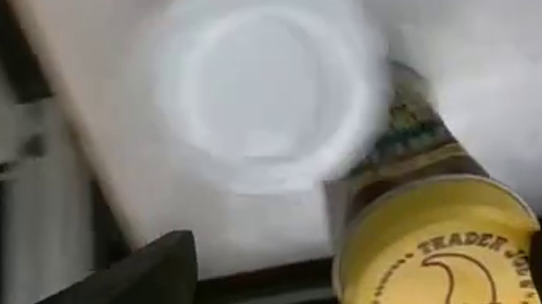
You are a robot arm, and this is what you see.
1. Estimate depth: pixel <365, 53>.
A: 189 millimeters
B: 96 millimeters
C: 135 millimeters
B: 96 millimeters
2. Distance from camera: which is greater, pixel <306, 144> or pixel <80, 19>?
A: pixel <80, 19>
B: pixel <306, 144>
A: pixel <80, 19>
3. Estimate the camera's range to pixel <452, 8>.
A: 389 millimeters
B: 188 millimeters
B: 188 millimeters
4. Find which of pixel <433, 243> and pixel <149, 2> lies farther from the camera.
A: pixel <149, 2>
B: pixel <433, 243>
A: pixel <149, 2>
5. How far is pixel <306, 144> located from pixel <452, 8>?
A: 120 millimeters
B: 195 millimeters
A: 120 millimeters
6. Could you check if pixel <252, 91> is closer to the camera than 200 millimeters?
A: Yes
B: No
A: Yes
